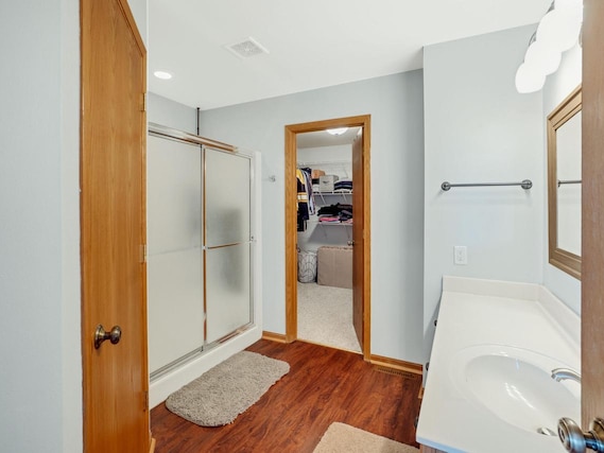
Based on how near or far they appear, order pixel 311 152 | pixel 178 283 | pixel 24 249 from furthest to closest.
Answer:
1. pixel 311 152
2. pixel 178 283
3. pixel 24 249

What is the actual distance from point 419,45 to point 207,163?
5.77 ft

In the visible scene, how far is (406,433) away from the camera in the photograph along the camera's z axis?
182 centimetres

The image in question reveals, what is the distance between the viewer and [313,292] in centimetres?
483

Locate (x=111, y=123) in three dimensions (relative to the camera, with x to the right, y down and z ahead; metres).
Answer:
(-0.65, -0.35, 1.08)

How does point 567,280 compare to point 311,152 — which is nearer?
point 567,280

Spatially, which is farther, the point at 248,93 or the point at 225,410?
the point at 248,93

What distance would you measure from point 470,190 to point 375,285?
1.09 metres

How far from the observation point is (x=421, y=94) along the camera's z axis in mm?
2442

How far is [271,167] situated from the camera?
123 inches

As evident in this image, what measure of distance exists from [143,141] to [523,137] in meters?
2.11

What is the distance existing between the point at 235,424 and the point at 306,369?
795mm

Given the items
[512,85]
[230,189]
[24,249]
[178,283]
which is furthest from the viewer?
[230,189]

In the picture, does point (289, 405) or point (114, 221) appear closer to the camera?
point (114, 221)

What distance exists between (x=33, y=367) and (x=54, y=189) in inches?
16.8

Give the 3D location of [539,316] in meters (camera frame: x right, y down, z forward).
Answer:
(1.16, 0.44, 1.54)

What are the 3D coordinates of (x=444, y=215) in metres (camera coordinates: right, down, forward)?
(0.94, -0.07, 2.08)

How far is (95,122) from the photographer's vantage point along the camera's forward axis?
3.03 feet

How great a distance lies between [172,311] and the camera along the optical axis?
2.25 metres

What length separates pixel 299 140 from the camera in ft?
16.4

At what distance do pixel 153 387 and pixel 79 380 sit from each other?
4.64ft

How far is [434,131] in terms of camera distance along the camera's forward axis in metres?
2.10

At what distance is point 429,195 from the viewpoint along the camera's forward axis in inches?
83.6
